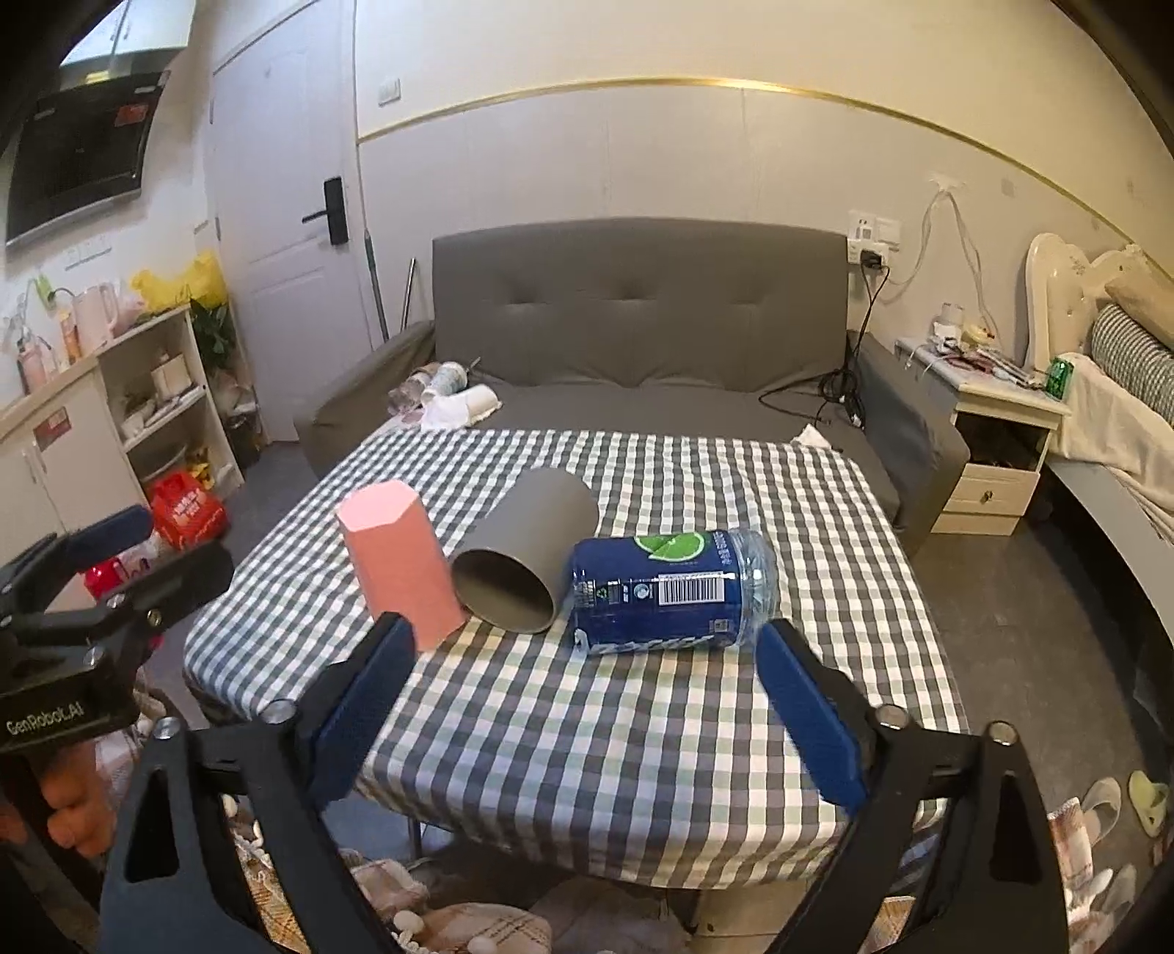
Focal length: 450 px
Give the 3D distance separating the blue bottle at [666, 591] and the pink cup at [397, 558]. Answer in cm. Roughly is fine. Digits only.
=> 15
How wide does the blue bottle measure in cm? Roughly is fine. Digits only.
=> 6
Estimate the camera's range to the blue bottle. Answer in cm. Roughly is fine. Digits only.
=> 23
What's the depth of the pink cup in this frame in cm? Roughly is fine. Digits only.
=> 24
